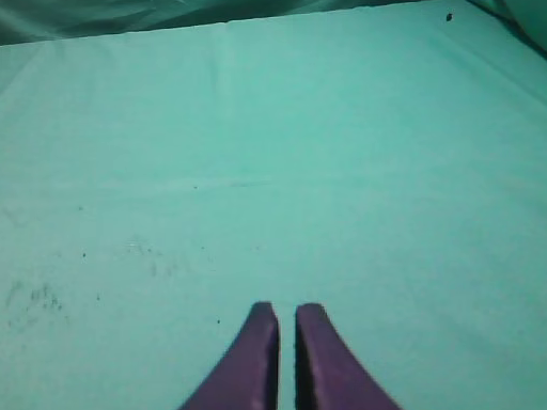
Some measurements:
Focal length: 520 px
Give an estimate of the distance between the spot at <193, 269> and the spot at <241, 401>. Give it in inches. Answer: The distance of the spot at <193, 269> from the spot at <241, 401> is about 10.4 inches.
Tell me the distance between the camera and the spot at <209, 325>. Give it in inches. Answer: From the lens, the spot at <209, 325> is about 11.9 inches away.
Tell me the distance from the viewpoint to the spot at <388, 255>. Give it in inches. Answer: Looking through the camera, the spot at <388, 255> is about 12.9 inches away.
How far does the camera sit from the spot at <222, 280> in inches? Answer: From the viewpoint of this photo, the spot at <222, 280> is 12.9 inches away.
